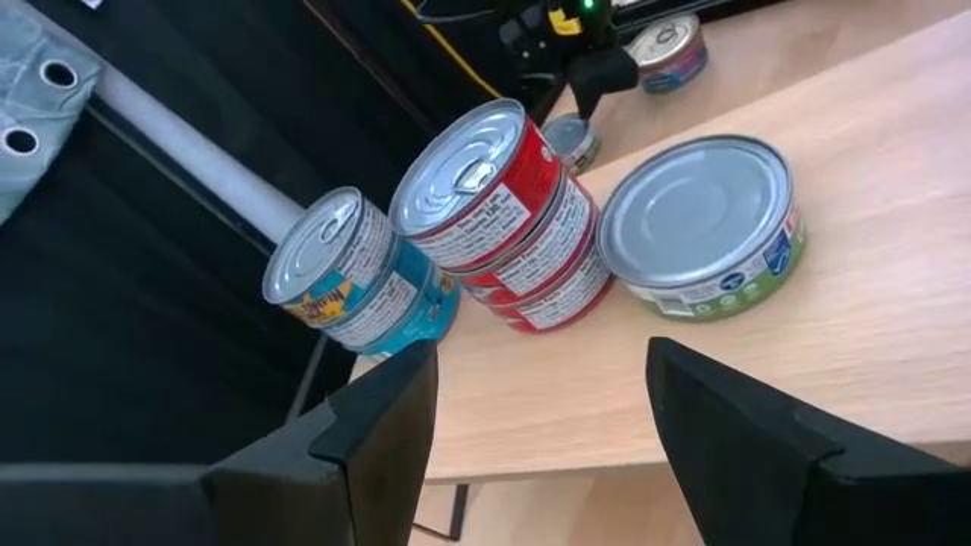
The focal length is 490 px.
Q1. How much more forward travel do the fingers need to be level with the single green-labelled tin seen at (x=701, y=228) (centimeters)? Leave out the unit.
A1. 10.8

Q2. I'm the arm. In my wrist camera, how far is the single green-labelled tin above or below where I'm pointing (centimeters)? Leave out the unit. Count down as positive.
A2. -0.4

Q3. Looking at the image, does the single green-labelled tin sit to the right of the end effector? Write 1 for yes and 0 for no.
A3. 1

